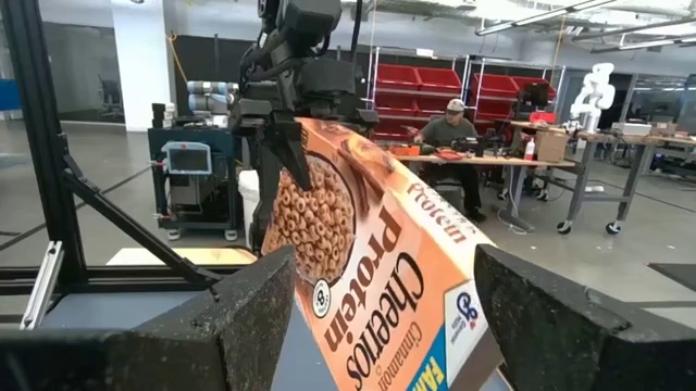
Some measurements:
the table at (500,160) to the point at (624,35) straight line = 3.51 m.
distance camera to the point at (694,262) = 2.93 m.
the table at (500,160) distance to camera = 3.12 m.
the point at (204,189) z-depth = 2.65 m.
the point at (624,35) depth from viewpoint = 4.78 m.
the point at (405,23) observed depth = 4.58 m.
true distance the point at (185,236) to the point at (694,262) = 4.21 m.
